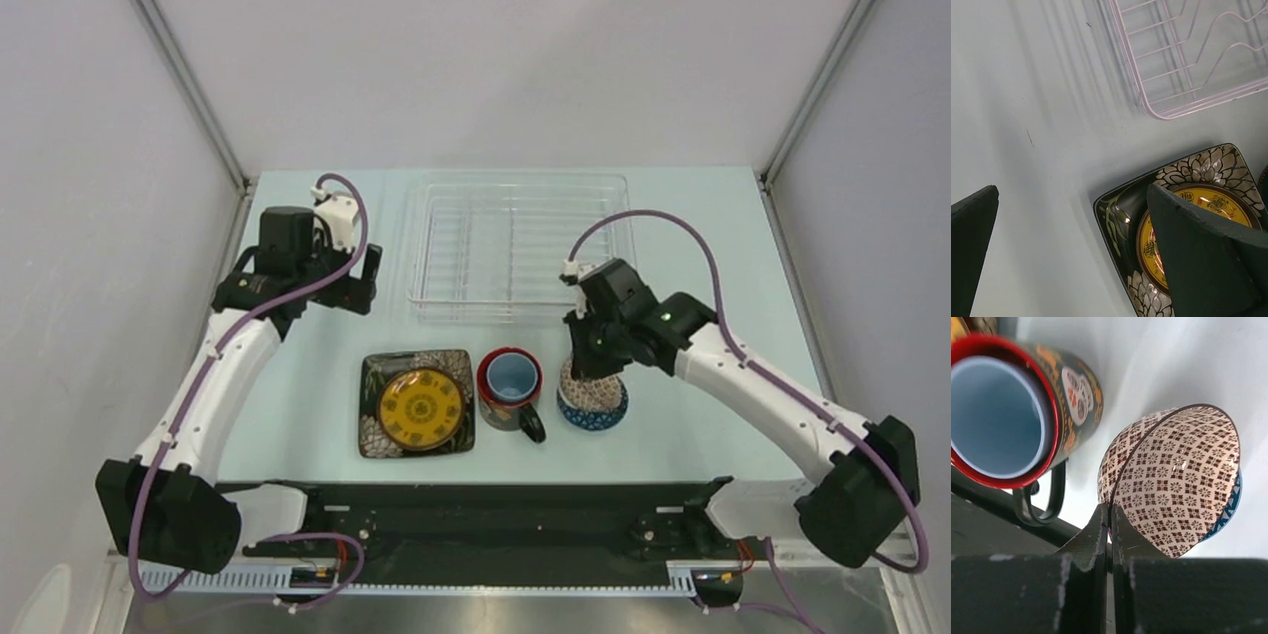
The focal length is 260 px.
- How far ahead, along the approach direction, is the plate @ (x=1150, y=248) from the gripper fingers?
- About 4.1 cm.
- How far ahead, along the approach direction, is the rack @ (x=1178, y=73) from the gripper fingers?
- About 21.9 cm.
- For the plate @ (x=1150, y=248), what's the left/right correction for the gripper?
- About 9.8 cm to the right, I think.
